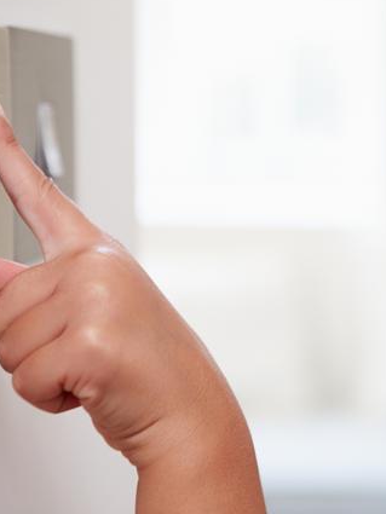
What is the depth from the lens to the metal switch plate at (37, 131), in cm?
52.1
